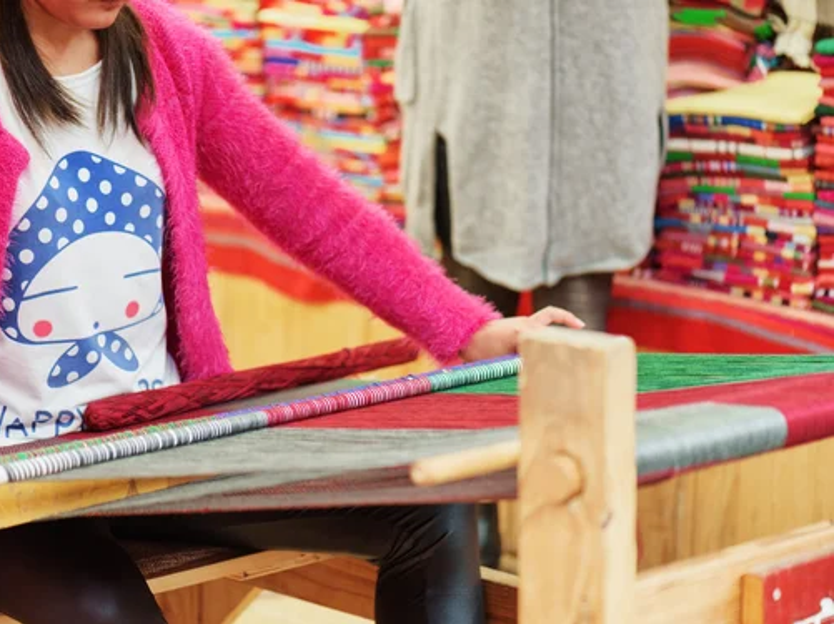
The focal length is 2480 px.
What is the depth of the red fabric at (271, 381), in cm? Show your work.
Opposite edges: (82, 419), (418, 350)
Physical size ≈ 39.0 cm
Size in pixels = sqrt((418 - 82)^2 + (419 - 350)^2) = 343 px
Depth = focal length * physical size / size in pixels = 2480 * 39.0 / 343 = 282.0 cm
